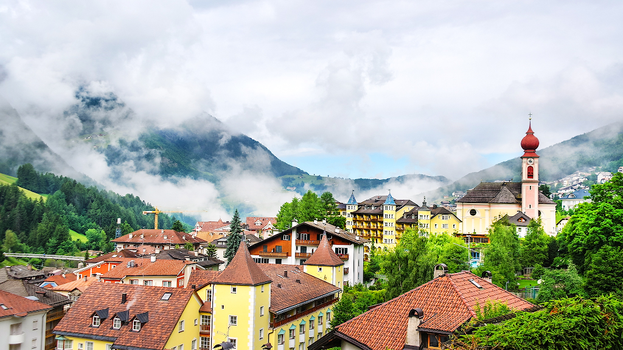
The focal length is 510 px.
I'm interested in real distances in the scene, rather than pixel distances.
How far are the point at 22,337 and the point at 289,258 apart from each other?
122 feet

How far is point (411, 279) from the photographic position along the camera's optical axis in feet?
145

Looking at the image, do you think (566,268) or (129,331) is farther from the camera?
(566,268)

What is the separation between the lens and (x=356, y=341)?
20938mm

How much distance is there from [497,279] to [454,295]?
2678cm

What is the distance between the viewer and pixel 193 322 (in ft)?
134

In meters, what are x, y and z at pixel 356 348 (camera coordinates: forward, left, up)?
(21.17, -1.86, -7.21)

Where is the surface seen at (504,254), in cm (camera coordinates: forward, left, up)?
(4850, -1830, -761)

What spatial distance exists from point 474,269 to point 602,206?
47.2 ft

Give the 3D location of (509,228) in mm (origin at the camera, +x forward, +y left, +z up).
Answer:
(61688, -23944, -6510)

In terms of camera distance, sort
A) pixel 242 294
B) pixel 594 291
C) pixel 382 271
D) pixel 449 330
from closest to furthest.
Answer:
pixel 449 330
pixel 594 291
pixel 242 294
pixel 382 271

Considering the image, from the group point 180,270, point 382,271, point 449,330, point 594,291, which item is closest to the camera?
point 449,330

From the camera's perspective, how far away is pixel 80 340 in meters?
40.2

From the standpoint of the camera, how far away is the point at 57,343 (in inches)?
1652

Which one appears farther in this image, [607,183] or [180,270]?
[180,270]

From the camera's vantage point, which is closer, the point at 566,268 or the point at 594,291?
the point at 594,291

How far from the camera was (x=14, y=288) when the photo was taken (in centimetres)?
5253

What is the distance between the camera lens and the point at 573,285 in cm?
3631

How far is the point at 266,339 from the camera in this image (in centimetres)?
4122

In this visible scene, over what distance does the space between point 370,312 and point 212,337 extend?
864 inches

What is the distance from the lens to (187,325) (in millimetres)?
40000

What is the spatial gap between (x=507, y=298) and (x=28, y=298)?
140 ft

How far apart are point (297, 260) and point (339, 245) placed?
21.9 ft
